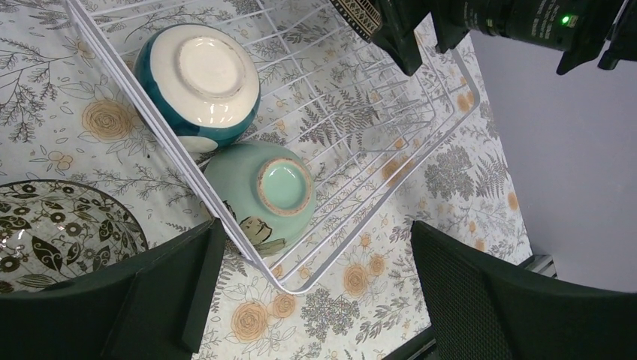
How far away is the dark floral bowl seen at x=60, y=232 from the hand's fingertips?
A. 21.2 centimetres
B. 34.9 centimetres
Answer:
A
The pale green bowl seen at x=274, y=187 is how far from the camera?
A. 28.0 centimetres
B. 17.2 centimetres
C. 10.6 centimetres
Answer:
A
I need to center on the pale green bowl seen at x=274, y=187. Shift left or right?
A. right
B. left
Answer:
B
